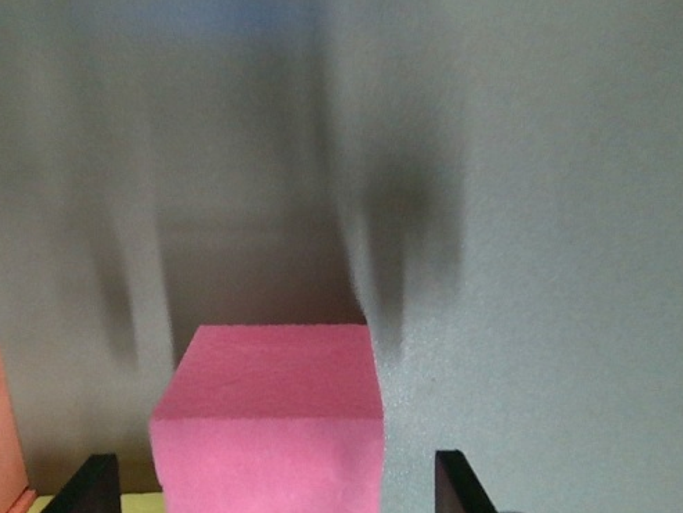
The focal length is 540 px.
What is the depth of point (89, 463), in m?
0.139
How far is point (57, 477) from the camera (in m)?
0.205
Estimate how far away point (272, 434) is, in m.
0.128
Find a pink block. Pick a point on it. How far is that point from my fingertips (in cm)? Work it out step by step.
Where the fingertips would meet: pixel (278, 458), depth ≈ 16.4 cm
Pink block: pixel (272, 462), depth ≈ 13.0 cm
Forward = object depth - fingertip depth = 13.0 - 16.4 = -3.4 cm
Right of the fingertips ≈ 0.1 cm
Down from the fingertips ≈ -1.1 cm
Total distance = sqrt(forward^2 + right^2 + down^2) = sqrt((-3.4)^2 + 0.1^2 + (-1.1)^2) = 3.6 cm
